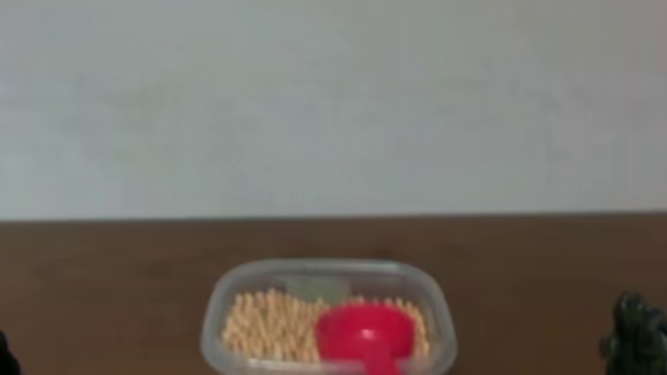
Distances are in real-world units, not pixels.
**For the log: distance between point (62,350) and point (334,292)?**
8.7 inches

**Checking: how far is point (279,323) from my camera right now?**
16.2 inches

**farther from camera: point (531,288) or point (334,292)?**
point (531,288)

